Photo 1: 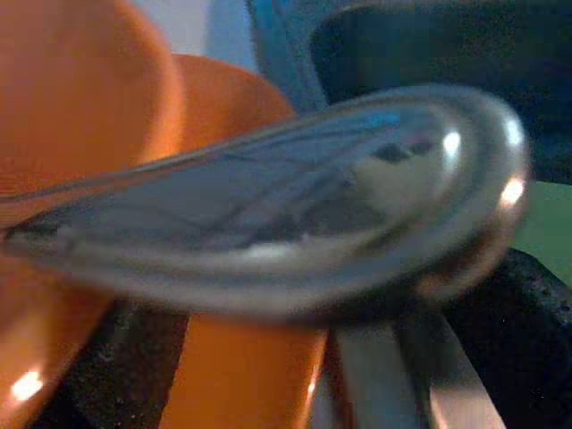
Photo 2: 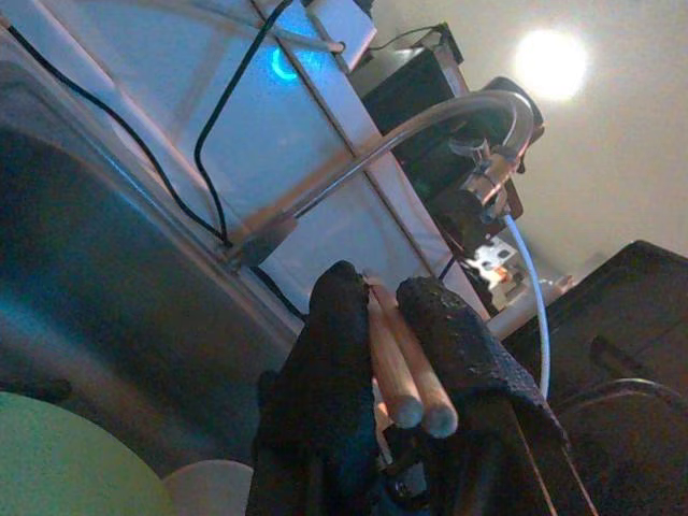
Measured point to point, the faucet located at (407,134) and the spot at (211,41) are 0.22 m apart.
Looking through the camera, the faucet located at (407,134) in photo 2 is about 0.47 m away.
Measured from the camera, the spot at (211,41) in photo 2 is 0.42 m away.
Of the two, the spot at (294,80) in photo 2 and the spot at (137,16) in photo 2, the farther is the spot at (294,80) in photo 2.
